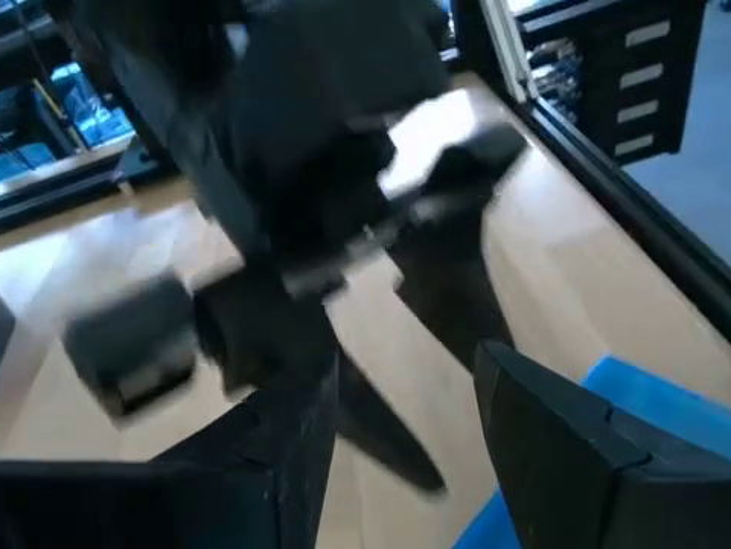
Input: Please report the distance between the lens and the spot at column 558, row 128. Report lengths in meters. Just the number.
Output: 0.412
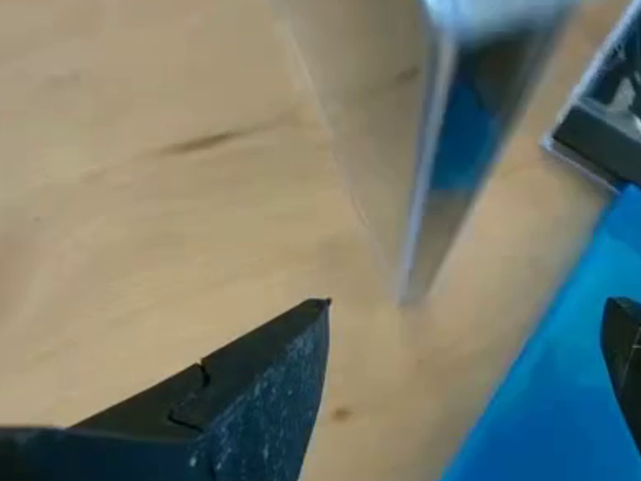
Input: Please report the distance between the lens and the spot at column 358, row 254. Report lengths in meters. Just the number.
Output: 0.154
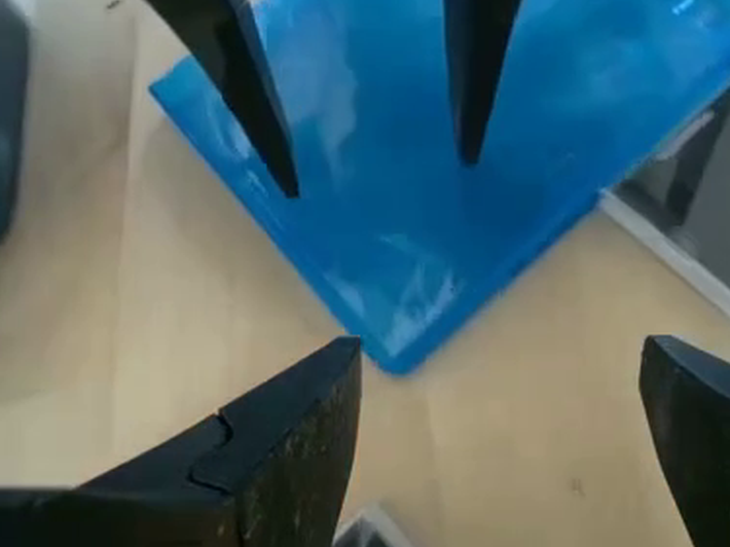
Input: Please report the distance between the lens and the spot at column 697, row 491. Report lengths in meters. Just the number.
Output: 0.083
